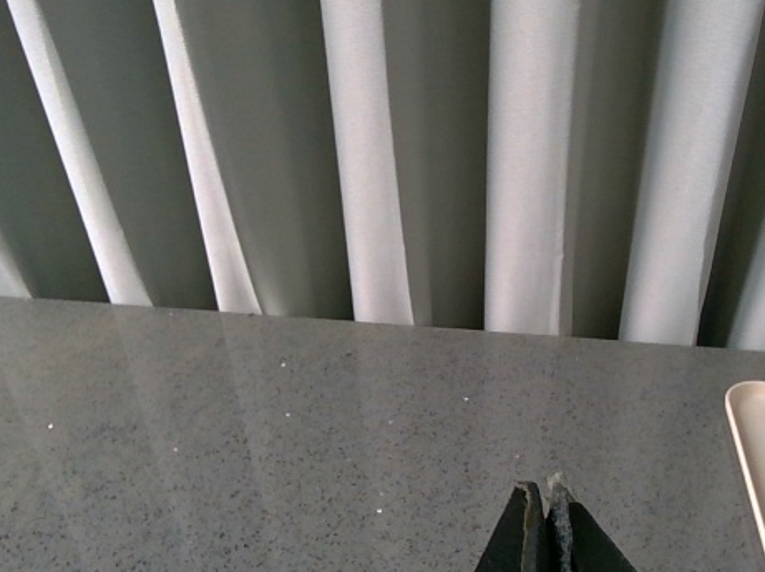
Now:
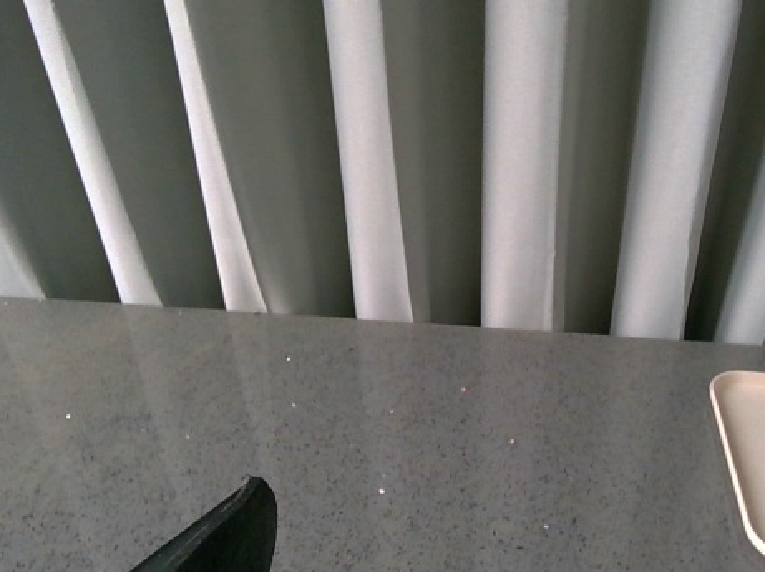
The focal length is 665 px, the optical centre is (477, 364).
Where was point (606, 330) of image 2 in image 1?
[615, 335]
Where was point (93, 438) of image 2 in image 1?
[76, 450]
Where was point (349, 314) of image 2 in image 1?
[347, 315]
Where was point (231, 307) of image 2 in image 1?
[224, 308]
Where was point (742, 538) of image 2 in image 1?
[762, 565]
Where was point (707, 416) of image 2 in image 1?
[723, 430]
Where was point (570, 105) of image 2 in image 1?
[580, 99]
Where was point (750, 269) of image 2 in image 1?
out of view
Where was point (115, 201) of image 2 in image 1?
[102, 198]
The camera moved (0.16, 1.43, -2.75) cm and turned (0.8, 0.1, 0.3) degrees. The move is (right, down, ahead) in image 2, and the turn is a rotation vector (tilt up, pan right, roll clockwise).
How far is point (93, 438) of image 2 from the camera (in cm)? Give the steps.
Match in image 1: (76, 450)
Lens distortion: small
With the camera's turn undone = (76, 450) rotated by (-0.8, -0.1, -0.3) degrees = (74, 462)
Disparity in y = 462 - 438 = 24 px
Pixels from centre = 462 - 364 = 98 px
Depth = (focal length * move down - pixels from centre * move ahead) / disparity = (665 * 1.43 - 98 * (-2.75)) / 24 = (950.95 - (-269.5)) / 24 = 1220.45 / 24 = 50.9 cm
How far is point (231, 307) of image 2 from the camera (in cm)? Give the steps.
Match in image 1: (224, 308)
Lens distortion: small
With the camera's turn undone = (224, 308) rotated by (-0.8, -0.1, -0.3) degrees = (223, 319)
Disparity in y = 319 - 307 = 12 px
Pixels from centre = 319 - 364 = -45 px
Depth = (focal length * move down - pixels from centre * move ahead) / disparity = (665 * 1.43 - (-45) * (-2.75)) / 12 = (950.95 - 123.75) / 12 = 827.2 / 12 = 68.9 cm
